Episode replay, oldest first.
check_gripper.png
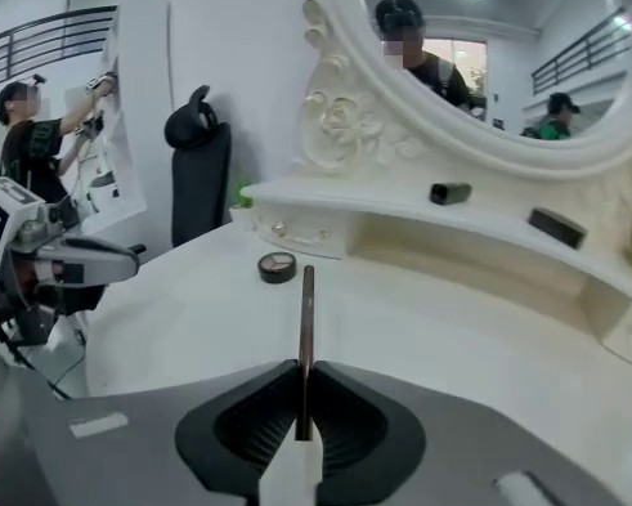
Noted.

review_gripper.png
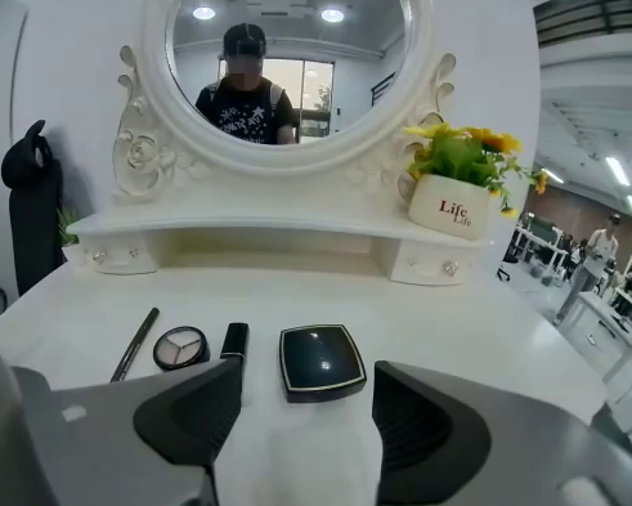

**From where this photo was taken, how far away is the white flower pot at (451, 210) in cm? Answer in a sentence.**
The z-distance from the camera to the white flower pot at (451, 210) is 24.1 cm.

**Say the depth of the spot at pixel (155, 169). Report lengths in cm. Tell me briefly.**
The spot at pixel (155, 169) sits 28.0 cm from the camera.

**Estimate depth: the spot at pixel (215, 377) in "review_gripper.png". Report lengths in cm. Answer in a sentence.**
The camera sees the spot at pixel (215, 377) in "review_gripper.png" at a depth of 6.1 cm.

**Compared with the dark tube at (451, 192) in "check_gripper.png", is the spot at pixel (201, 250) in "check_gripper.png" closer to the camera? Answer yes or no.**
No

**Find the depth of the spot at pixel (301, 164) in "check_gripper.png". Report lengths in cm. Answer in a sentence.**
The z-distance from the camera to the spot at pixel (301, 164) in "check_gripper.png" is 35.3 cm.

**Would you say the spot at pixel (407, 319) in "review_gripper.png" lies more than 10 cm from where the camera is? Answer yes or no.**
Yes

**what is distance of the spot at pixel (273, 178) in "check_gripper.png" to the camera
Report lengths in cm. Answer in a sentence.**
Relative to the camera, the spot at pixel (273, 178) in "check_gripper.png" sits at a depth of 52.4 cm.

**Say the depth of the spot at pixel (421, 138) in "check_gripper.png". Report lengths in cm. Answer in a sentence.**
The z-distance from the camera to the spot at pixel (421, 138) in "check_gripper.png" is 23.3 cm.

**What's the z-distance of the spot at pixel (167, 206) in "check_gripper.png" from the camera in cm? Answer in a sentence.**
Looking through the camera, the spot at pixel (167, 206) in "check_gripper.png" is about 81.8 cm away.

